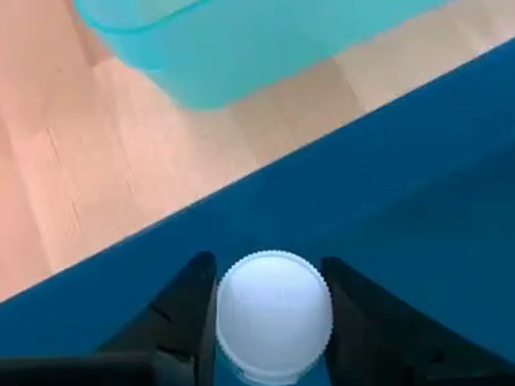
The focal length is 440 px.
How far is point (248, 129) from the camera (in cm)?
17.7
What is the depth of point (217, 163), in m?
0.18
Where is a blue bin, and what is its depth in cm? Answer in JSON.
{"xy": [221, 20], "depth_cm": 12.9}
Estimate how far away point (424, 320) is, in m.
0.07
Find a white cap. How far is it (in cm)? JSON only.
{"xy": [275, 320], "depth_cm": 7.7}
